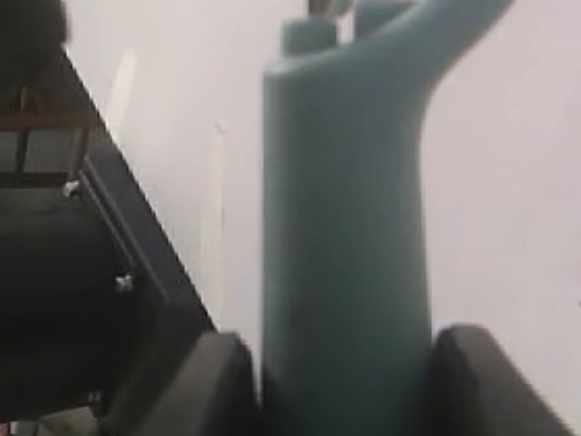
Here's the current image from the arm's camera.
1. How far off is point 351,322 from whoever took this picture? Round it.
0.10 m.
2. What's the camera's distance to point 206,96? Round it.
0.43 m.
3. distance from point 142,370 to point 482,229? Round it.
0.23 m.
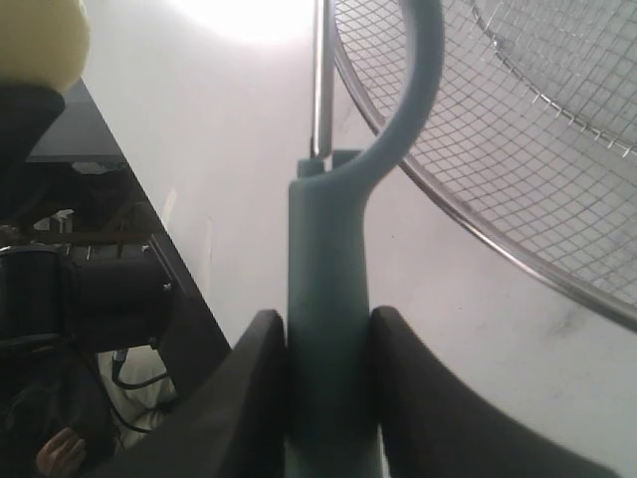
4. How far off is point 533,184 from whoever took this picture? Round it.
0.23 m.
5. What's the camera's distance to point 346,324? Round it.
0.10 m.
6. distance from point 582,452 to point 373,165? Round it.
0.18 m.
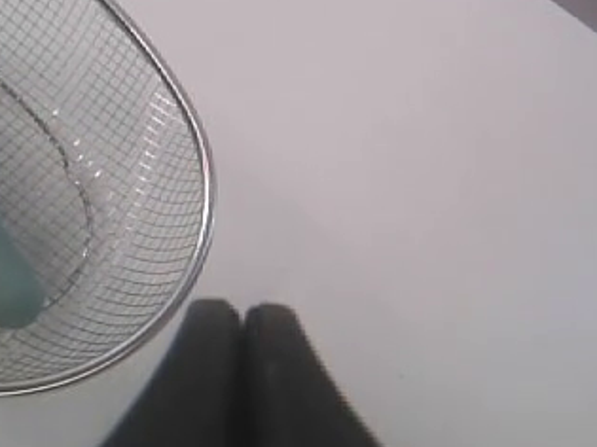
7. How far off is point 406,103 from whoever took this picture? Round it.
0.57 m.
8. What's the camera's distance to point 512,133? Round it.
0.59 m.
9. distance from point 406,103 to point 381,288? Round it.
0.13 m.
